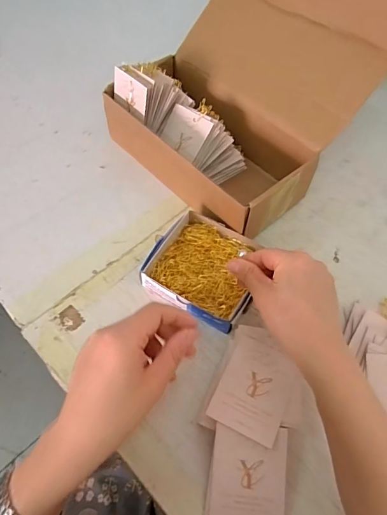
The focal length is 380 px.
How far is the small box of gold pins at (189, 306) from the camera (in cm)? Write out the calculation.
Opposite edges: (150, 251), (250, 303)
Physical span ≈ 12.2 cm
Span in the image = √((250 − 150)² + (303 − 251)²) = 113 px
Depth = focal length × physical span / span in the image = 380 × 12.2 / 113 = 41.0 cm
